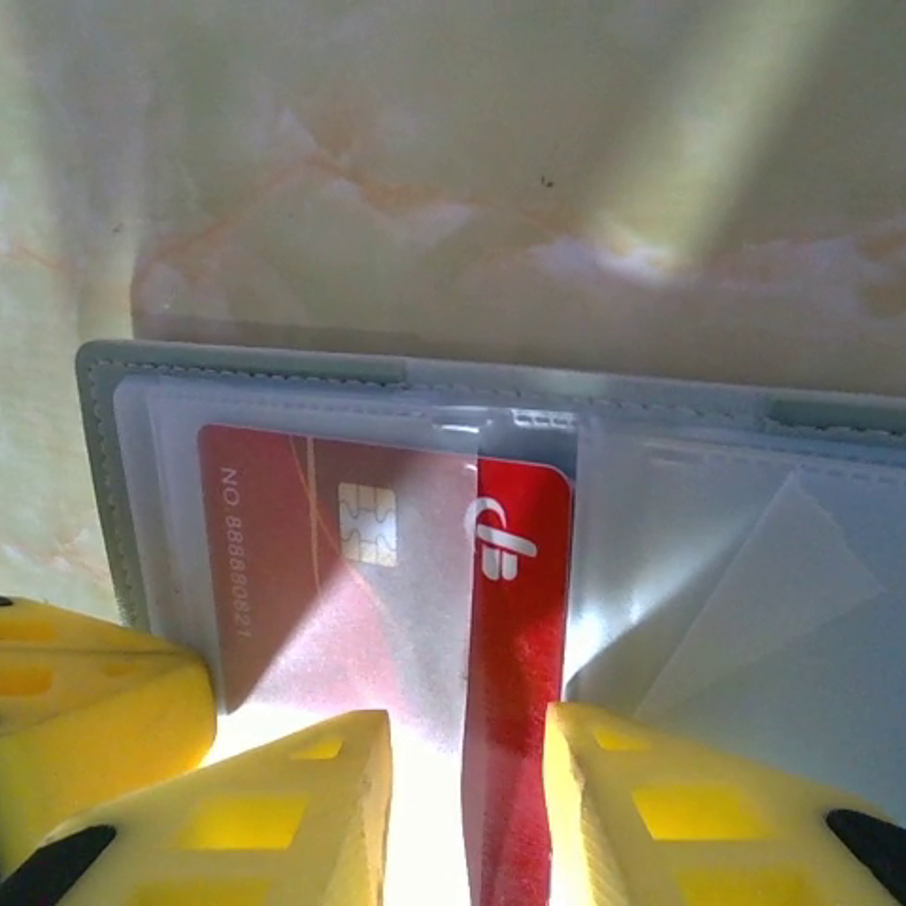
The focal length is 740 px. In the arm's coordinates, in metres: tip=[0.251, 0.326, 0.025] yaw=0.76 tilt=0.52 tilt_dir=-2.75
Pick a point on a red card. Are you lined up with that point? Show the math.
Red card: pixel (521, 567)
Going straight down, the gripper lands at: (488, 720)
Offset right in the image ~ 0.005 m
Offset up in the image ~ 0.023 m
Image right, in the arm's axes = (cos(yaw), sin(yaw)) = (cos(0.76), sin(0.76)) = (0.725, 0.689)
Image up, in the arm's axes = (-sin(yaw), cos(yaw)) = (-0.689, 0.725)
Move = offset right * image right + offset up * image up = 0.005 * (0.725, 0.689) + 0.023 * (-0.689, 0.725) = (-0.012, 0.020) m
New position = tip + move = (0.251, 0.326) + (-0.012, 0.020) = (0.239, 0.346) m
Length of the move = sqrt((-0.012)**2 + 0.020**2) = 0.023 m
Lined up (within 0.02 m)? 0.023 >= 0.02, so no
